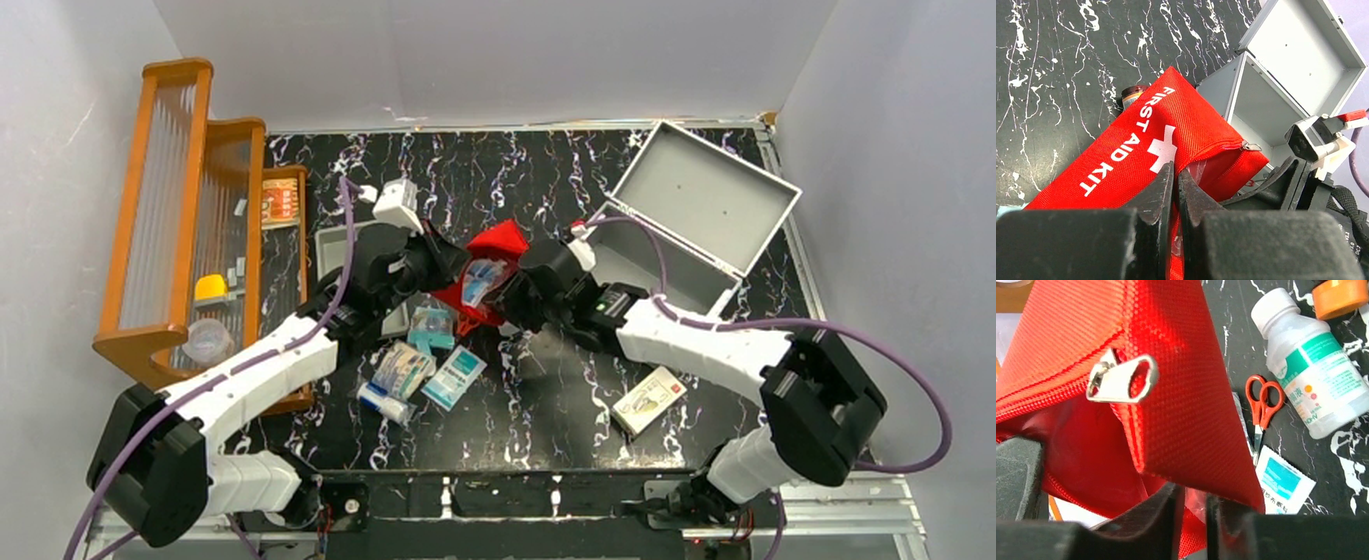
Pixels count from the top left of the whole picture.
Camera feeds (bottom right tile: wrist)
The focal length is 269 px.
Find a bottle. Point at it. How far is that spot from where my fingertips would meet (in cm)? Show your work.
Where the fingertips would meet: pixel (1194, 476), depth ≈ 14.9 cm
Bottle: pixel (1318, 369), depth ≈ 16.0 cm
Ahead = object depth − fingertip depth = 16.0 − 14.9 = 1.1 cm
Right of the fingertips ≈ 7.4 cm
Down from the fingertips ≈ -6.3 cm
Straight-line distance = √(ahead² + right² + down²) = √(1.1² + 7.4² + (-6.3)²) = 9.8 cm
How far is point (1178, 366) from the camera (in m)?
0.074
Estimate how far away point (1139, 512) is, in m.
0.087
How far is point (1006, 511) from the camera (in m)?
0.123
